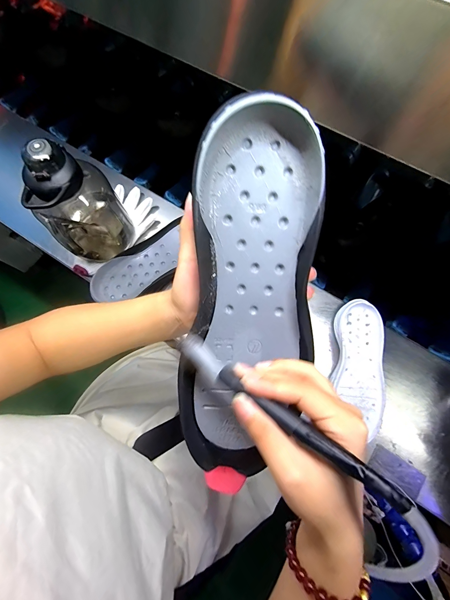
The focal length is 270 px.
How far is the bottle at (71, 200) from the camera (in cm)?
45.8
